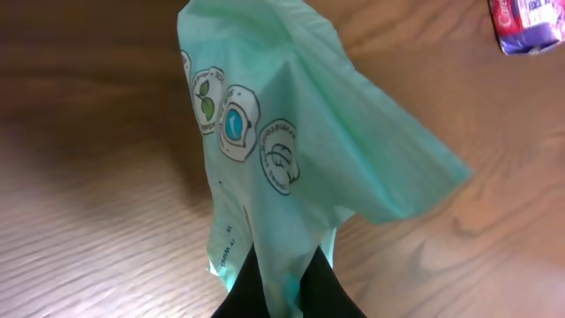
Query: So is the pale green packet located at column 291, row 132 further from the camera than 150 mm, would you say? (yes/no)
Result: No
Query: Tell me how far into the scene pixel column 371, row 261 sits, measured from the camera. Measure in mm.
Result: Around 237 mm
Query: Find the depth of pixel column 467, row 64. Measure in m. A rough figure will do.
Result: Around 0.32 m
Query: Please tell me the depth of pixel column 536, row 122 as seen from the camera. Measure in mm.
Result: Around 394 mm
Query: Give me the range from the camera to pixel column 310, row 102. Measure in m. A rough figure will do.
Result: Around 0.08 m
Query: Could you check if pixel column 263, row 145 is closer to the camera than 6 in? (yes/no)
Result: Yes
